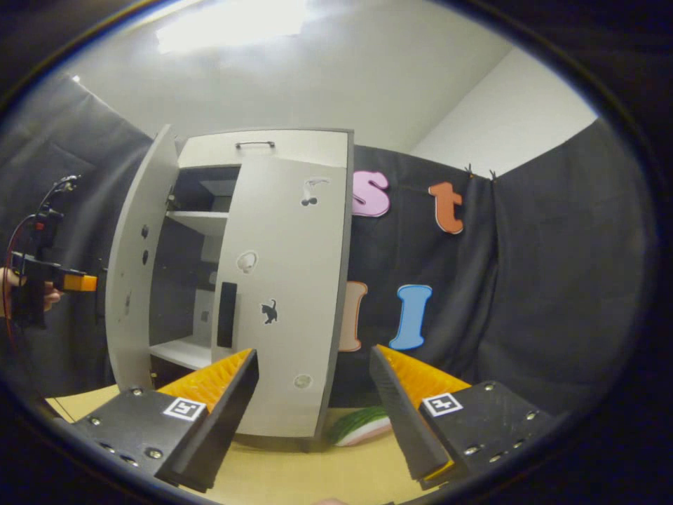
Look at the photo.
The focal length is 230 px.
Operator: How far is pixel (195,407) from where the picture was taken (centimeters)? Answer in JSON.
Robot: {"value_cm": 5.7}
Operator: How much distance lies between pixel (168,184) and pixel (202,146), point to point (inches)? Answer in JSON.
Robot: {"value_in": 7.0}
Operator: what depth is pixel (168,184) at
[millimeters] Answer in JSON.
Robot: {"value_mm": 454}
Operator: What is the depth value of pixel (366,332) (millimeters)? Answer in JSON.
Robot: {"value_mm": 828}
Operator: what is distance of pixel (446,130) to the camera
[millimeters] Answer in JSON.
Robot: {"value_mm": 1617}
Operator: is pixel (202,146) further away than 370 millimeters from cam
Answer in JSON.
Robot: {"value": true}
